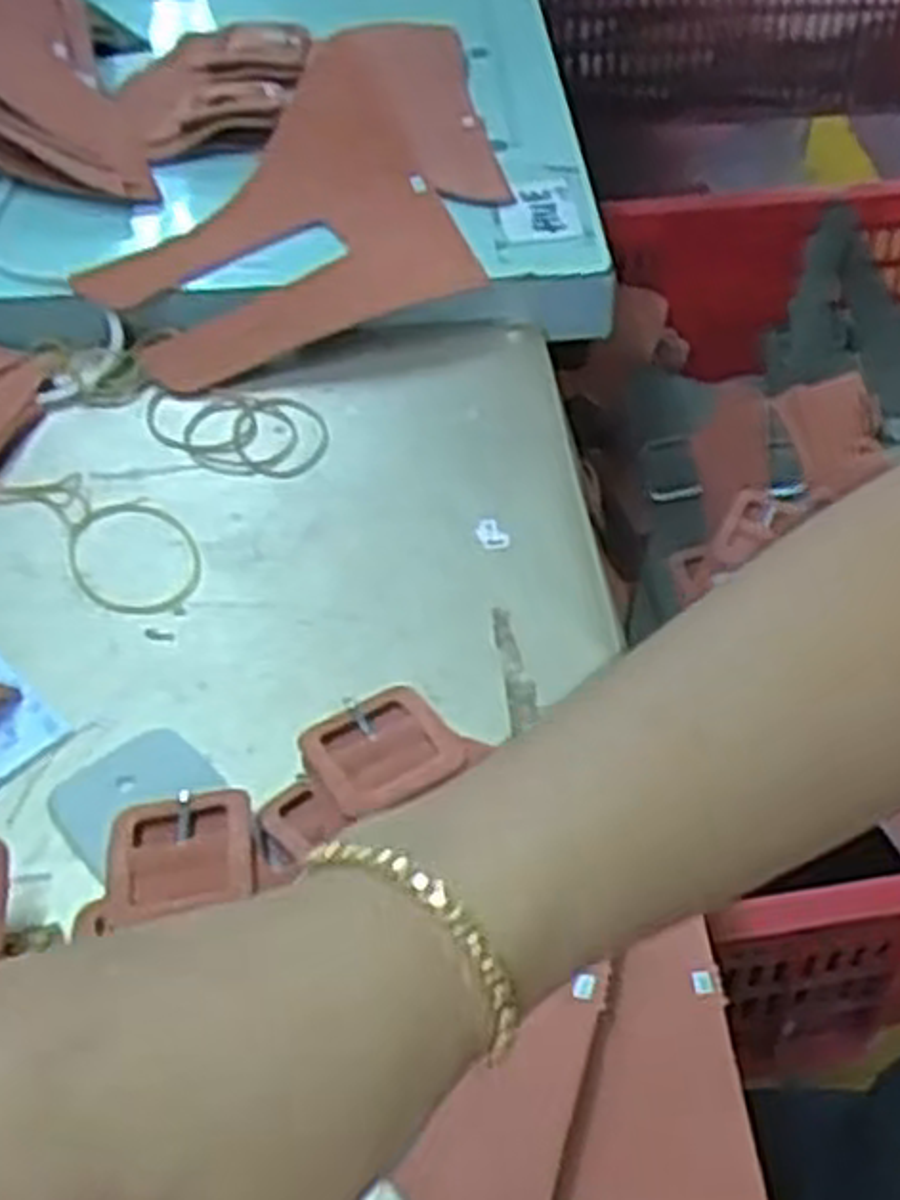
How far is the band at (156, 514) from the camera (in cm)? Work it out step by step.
Edges: (67, 558), (202, 558)
Actual size ≈ 5.4 cm
Apparent size = 202 - 67 = 135 px
Focal length ≈ 1420 px
Depth = focal length * actual size / apparent size = 1420 * 5.4 / 135 = 56.8 cm
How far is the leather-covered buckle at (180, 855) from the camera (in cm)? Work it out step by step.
Edges: (107, 856), (254, 856)
Actual size ≈ 4.8 cm
Apparent size = 254 - 107 = 147 px
Depth = focal length * actual size / apparent size = 1420 * 4.8 / 147 = 46.4 cm
